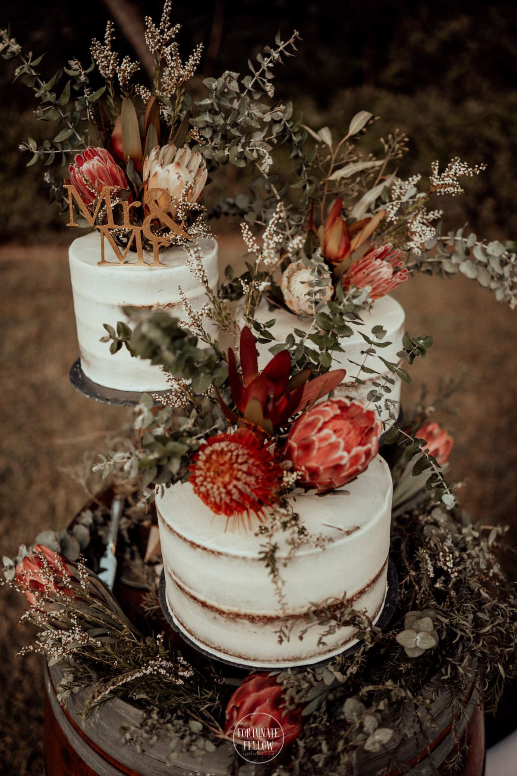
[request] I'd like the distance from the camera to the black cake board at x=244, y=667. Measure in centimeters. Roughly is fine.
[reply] About 89 cm.
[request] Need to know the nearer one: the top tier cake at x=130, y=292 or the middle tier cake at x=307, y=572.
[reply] The middle tier cake.
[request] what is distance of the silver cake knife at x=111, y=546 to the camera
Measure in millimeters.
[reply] About 1182 mm.
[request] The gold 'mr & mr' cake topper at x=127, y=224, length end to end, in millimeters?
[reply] About 116 mm.
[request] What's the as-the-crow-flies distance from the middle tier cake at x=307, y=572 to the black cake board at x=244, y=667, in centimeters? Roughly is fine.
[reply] About 11 cm.
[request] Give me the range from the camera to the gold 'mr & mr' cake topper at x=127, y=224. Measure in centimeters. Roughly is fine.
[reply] About 97 cm.
